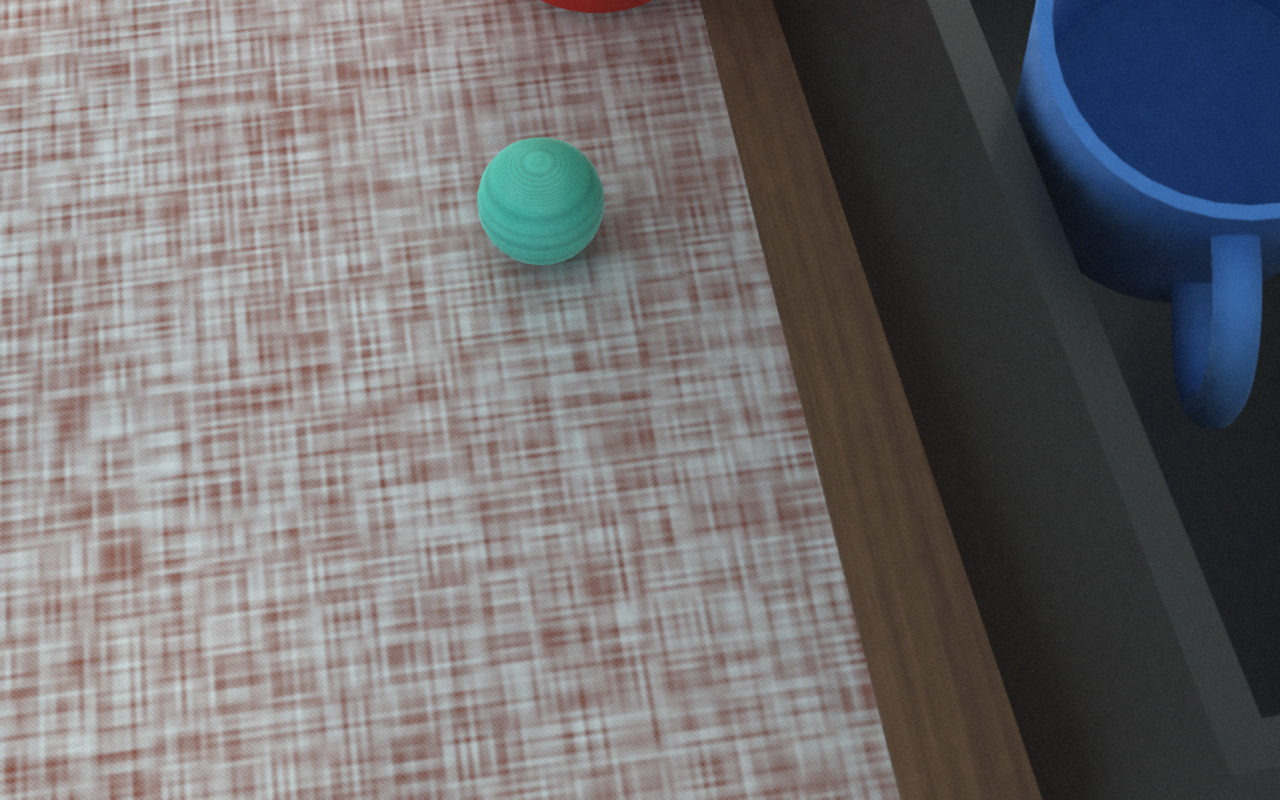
Q: Distance from the mug near (1187, 137) to the ball near (540, 201), in cm? Digits only.
A: 16.6
Q: What width must the gripper clear to close on the ball near (540, 201), in cm? Digits only.
A: 3.4
